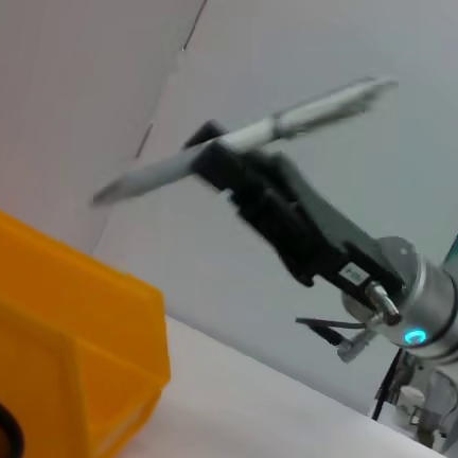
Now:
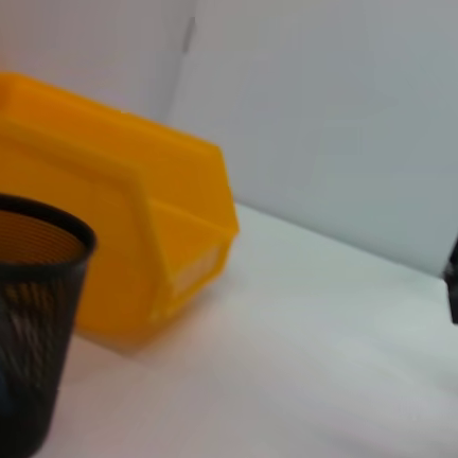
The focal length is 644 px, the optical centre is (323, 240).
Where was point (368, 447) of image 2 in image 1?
out of view
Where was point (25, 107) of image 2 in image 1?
out of view
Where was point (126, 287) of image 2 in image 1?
[45, 457]
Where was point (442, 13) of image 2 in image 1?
[390, 162]
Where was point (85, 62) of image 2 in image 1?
[33, 179]
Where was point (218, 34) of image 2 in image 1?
[173, 152]
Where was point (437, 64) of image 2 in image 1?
[381, 207]
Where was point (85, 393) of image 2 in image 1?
out of view
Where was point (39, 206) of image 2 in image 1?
out of view
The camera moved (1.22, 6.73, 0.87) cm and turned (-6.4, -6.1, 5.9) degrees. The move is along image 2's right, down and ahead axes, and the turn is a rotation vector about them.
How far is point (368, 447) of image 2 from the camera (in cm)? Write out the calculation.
Same point in image 1: out of view, so can't triangulate
Depth by eye ≈ 40.1 cm
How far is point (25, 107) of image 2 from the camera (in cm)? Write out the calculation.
Same point in image 1: out of view, so can't triangulate
Depth by eye ≈ 51.6 cm
